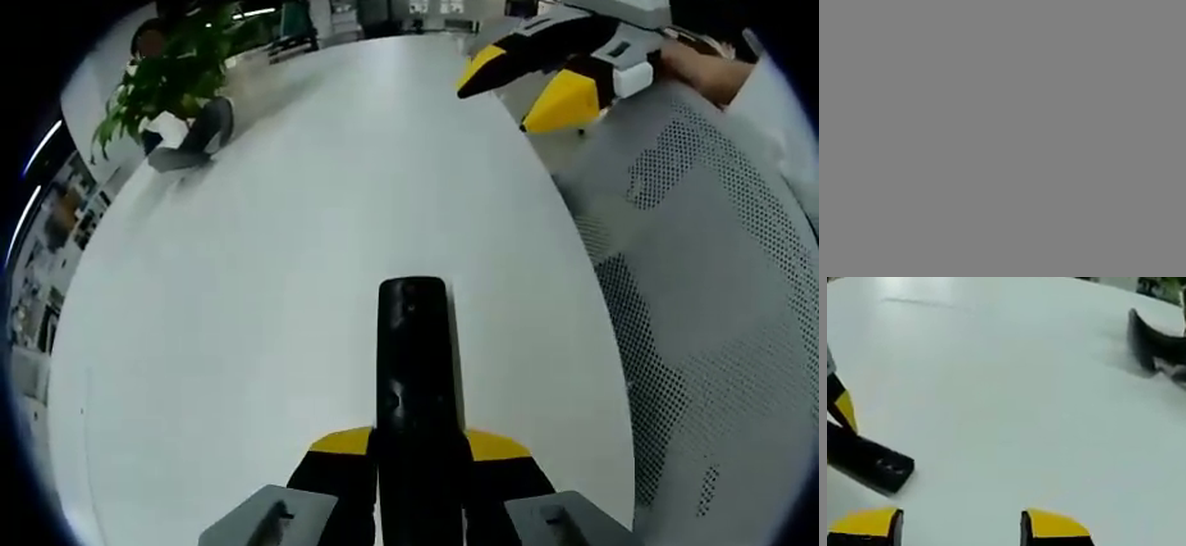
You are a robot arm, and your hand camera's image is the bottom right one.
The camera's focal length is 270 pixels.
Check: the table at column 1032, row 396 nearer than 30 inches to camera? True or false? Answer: true
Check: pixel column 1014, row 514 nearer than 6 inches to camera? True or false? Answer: false
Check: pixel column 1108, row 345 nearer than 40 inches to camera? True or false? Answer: true
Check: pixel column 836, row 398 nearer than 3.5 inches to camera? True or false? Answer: false
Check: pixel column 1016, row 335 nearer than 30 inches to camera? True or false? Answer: true
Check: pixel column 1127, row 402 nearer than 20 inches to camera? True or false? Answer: true
